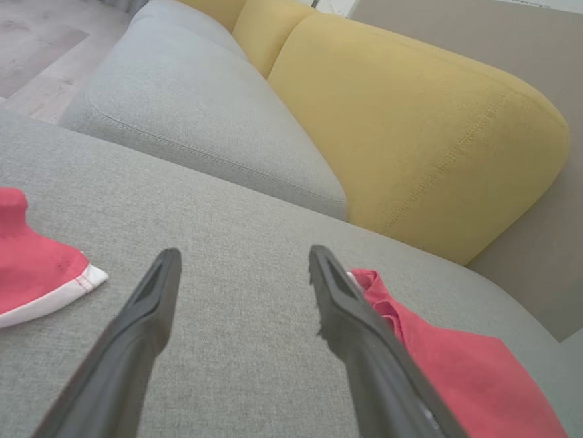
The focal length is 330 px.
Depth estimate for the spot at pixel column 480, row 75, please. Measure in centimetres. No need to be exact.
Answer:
65
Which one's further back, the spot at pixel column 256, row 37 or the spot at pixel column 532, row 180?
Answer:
spot at pixel column 256, row 37
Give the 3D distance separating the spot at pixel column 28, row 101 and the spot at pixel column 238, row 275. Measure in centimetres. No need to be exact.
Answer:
115
